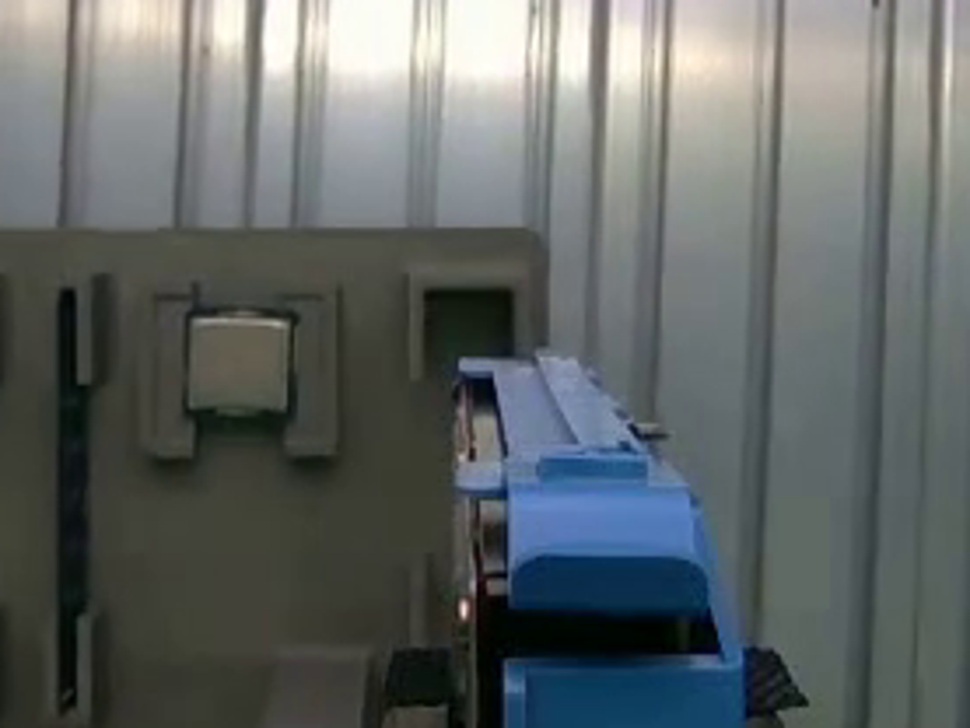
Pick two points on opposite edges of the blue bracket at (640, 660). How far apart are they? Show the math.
Physical size: about 2.0 cm
Opposite edges: (506, 673), (739, 651)
Apparent size = sqrt((739 - 506)^2 + (673 - 651)^2) = 234 px
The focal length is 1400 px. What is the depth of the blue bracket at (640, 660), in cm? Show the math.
Distance from the camera = focal length * physical size / apparent size = 1400 * 2.0 / 234 = 12.0 cm
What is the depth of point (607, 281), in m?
0.485
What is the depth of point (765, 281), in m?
0.488
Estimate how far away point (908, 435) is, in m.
0.488
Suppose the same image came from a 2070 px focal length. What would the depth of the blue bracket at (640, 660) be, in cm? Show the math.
Distance from the camera = focal length * physical size / apparent size = 2070 * 2.0 / 234 = 17.7 cm
